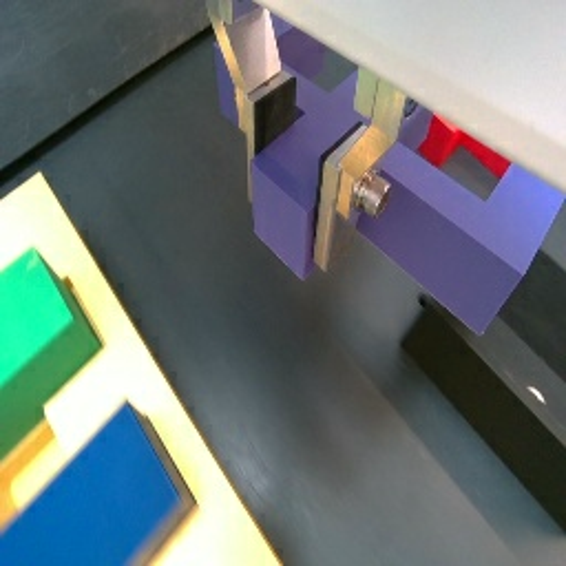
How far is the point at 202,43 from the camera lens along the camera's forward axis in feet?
1.083

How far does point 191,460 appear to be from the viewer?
0.493ft

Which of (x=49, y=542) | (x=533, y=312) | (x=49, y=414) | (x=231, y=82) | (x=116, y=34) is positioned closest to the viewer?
(x=49, y=542)

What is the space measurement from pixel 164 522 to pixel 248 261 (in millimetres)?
149

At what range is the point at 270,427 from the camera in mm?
208

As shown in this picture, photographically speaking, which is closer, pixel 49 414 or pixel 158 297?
pixel 49 414

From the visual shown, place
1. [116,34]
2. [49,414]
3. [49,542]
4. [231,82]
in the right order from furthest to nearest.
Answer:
[116,34] > [231,82] > [49,414] > [49,542]

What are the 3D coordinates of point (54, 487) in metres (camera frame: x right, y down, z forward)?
(-0.078, 0.053, 0.121)

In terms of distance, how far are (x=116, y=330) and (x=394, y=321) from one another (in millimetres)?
172

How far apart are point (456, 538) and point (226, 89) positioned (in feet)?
0.737

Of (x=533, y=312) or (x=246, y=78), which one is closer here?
(x=246, y=78)

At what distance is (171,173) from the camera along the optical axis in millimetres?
274

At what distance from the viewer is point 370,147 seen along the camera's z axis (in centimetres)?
12.0

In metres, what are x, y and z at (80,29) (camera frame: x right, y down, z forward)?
(-0.156, -0.153, 0.273)

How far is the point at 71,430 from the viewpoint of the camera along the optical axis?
0.154 meters

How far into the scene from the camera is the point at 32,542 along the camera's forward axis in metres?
0.115

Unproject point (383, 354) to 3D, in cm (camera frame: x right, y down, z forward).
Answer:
(7.0, 3.4, 22.6)

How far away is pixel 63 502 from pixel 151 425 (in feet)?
0.125

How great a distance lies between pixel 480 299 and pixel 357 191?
0.195ft

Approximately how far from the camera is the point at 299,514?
0.631ft

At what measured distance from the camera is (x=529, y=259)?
0.393ft

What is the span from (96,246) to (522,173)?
0.840ft

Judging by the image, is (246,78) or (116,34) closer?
(246,78)
